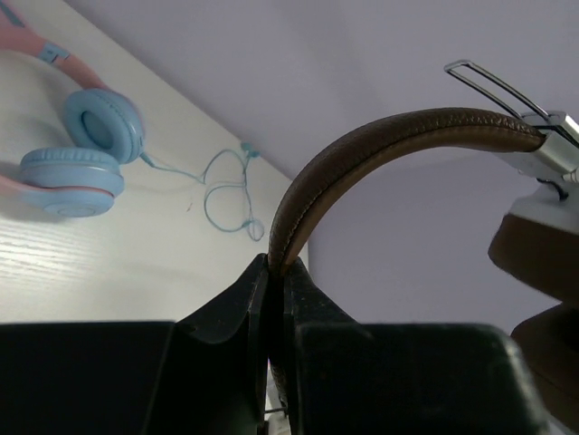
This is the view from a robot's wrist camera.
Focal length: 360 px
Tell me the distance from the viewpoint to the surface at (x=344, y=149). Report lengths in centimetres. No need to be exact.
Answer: 11 centimetres
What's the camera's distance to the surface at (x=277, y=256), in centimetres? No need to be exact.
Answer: 12 centimetres
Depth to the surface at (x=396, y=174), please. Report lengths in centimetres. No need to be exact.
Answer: 91 centimetres
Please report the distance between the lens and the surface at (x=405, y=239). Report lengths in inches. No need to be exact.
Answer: 34 inches
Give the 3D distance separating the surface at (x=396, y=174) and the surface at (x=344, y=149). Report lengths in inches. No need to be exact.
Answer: 33 inches
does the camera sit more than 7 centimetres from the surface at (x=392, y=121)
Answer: yes
